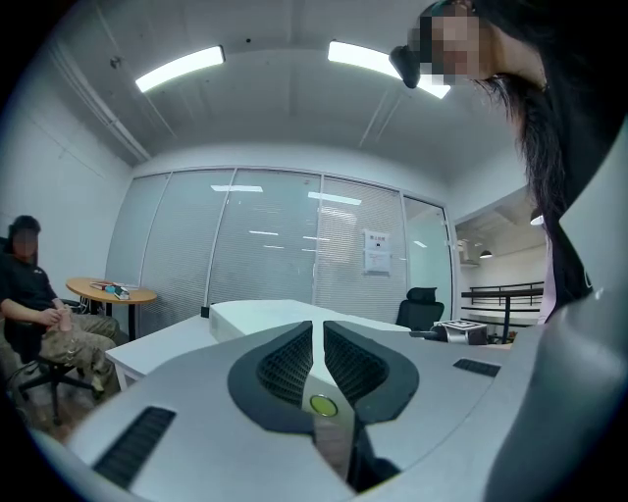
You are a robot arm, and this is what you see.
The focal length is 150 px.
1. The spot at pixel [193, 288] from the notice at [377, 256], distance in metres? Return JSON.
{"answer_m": 2.0}
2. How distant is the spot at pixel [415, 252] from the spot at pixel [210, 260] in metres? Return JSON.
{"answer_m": 2.3}
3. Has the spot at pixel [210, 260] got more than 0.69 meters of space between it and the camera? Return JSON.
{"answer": true}
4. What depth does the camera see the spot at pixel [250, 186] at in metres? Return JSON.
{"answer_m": 1.5}
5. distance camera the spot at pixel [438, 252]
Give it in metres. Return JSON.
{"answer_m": 1.7}
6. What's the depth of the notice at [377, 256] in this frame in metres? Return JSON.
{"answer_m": 1.5}
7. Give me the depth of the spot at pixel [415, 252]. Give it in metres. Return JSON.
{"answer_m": 1.6}
